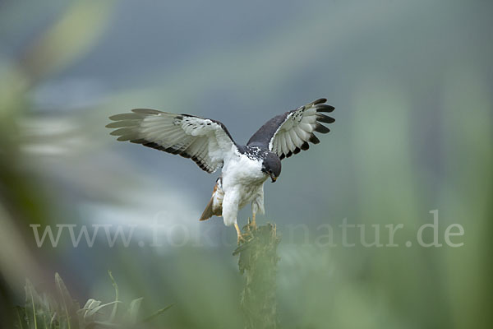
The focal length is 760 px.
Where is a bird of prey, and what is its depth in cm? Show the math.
Location: (228, 151)
Opposite edges: (111, 133), (316, 143)
Size in pixels = sqrt((316 - 111)^2 + (143 - 133)^2) = 205 px
Physical size: about 78.1 cm
Depth = focal length * physical size / size in pixels = 760 * 78.1 / 205 = 289.5 cm
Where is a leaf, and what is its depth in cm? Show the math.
Location: (116, 298)
Opposite edges: (110, 271), (113, 320)
Size in pixels = sqrt((113 - 110)^2 + (320 - 271)^2) = 49 px
Physical size: about 18.0 cm
Depth = focal length * physical size / size in pixels = 760 * 18.0 / 49 = 279.2 cm
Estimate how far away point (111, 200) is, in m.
3.239
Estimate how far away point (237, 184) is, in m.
2.872
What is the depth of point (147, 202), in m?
3.210
